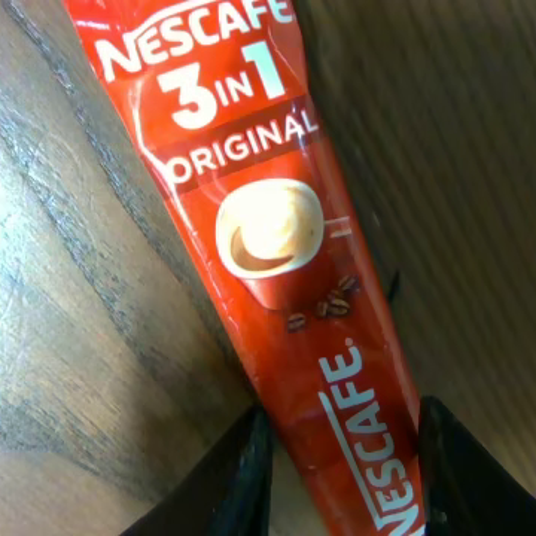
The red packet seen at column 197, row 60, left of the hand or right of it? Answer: Left.
